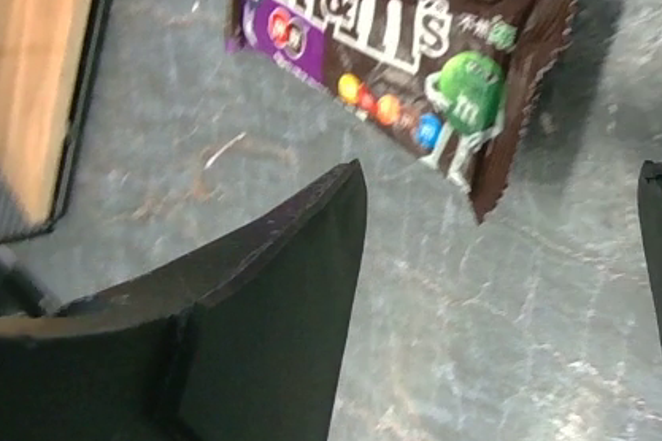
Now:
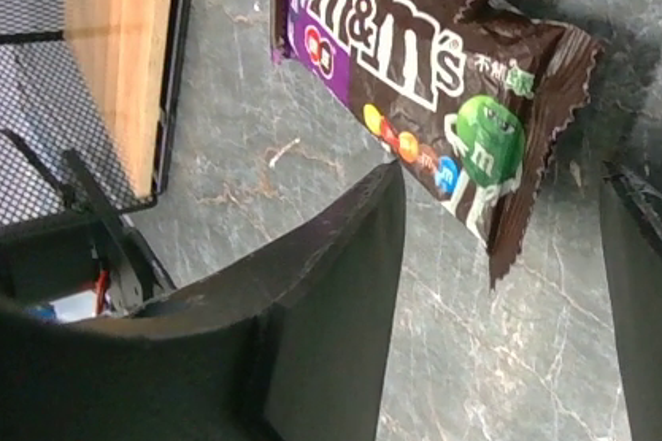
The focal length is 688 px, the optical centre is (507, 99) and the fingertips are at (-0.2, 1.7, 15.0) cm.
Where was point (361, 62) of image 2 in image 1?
[338, 36]
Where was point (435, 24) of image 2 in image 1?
out of view
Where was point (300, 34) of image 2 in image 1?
[263, 19]
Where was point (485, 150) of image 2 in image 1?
[469, 102]
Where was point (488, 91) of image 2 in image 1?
[471, 47]
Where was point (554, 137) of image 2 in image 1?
[540, 77]
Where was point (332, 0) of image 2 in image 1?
out of view
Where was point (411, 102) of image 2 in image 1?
[392, 67]
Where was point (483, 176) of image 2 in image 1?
[466, 126]
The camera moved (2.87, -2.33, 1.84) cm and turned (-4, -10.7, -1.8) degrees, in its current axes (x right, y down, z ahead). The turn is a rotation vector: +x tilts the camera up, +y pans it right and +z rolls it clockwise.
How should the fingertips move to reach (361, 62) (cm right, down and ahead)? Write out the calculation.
Same point in image 1: (338, 36)
Lens distortion: small
Corrected for the turn = (338, 36) rotated by (4, 10.7, 1.8) degrees = (472, -14)
Disparity in x = 472 - 361 = 111 px
Pixels from centre = 472 - 507 = -35 px
Depth = (focal length × move right - pixels from centre × move ahead) / disparity = (688 × 2.87 - (-35) × 1.84) / 111 = (1974.56 - (-64.4)) / 111 = 2038.96 / 111 = 18.4 cm
Right of the camera = (x - centre x) × depth / focal length = (361 - 507) × 18.4 / 688 = -3.9 cm
Down from the camera = (y - centre y) × depth / focal length = (62 - 99) × 18.4 / 688 = -1.0 cm
From the fingertips = (right, down, depth) - fingertips = (-3.9, -1.0, 18.4) - (-0.2, 1.7, 15.0) = (-3.7, -2.7, 3.4) cm
Between the fingers? no
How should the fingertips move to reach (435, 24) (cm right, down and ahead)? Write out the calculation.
Same point in image 1: out of view, so can't triangulate
Estimated depth ≈ 16.1 cm
Right of the camera = (x - centre x) × depth / focal length = (435 - 507) × 16.1 / 688 = -1.7 cm
Down from the camera = (y - centre y) × depth / focal length = (24 - 99) × 16.1 / 688 = -1.8 cm
From the fingertips = (right, down, depth) - fingertips = (-1.7, -1.8, 16.1) - (-0.2, 1.7, 15.0) = (-1.5, -3.5, 1.1) cm
Between the fingers? no
